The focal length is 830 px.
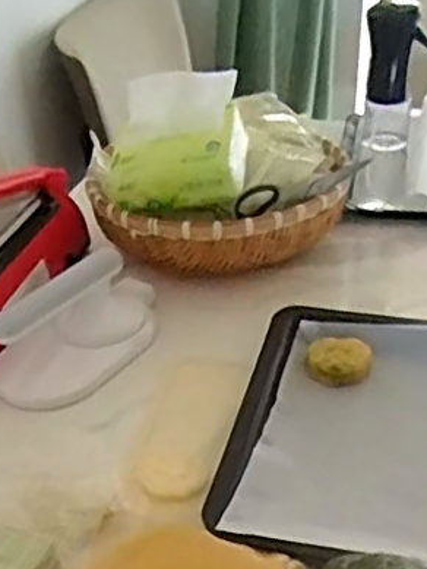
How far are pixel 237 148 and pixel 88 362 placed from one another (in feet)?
0.89

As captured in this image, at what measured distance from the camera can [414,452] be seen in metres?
0.72

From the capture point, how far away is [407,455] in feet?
2.36

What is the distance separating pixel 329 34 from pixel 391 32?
1.00 meters

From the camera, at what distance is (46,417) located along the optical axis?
0.78 m

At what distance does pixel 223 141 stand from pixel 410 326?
10.47 inches

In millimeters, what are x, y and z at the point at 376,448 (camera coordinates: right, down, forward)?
(142, 143, 718)

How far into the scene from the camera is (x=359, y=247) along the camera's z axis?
1.06m

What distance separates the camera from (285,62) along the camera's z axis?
1.93 meters

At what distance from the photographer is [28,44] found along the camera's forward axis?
153.0 centimetres

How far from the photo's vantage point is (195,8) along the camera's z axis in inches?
86.44

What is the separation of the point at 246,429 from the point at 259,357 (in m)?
0.09

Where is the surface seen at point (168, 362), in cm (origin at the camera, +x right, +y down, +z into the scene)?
(-4.5, 7.8, 82.7)

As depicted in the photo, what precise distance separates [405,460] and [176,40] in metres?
1.21

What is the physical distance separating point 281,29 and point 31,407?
1328 millimetres

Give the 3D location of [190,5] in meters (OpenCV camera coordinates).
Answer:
(-0.060, -0.691, 2.182)

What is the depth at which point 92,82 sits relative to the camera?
4.846 feet

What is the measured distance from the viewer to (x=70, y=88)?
157.8 centimetres
